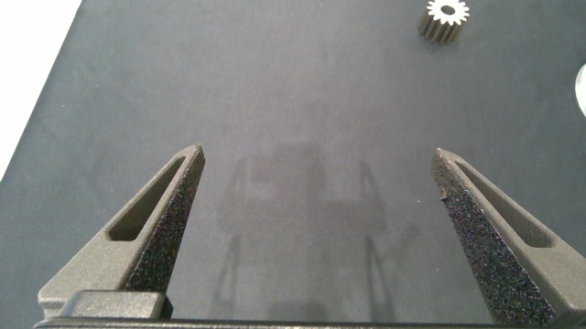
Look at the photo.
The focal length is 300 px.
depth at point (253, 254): 22.6 centimetres.
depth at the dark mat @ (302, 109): 28.0 centimetres.
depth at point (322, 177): 25.2 centimetres.
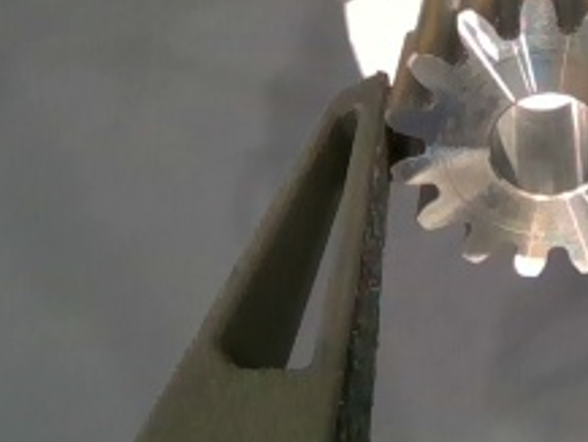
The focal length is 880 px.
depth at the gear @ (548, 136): 10.6 centimetres.
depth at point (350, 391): 8.2 centimetres.
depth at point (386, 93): 11.7 centimetres.
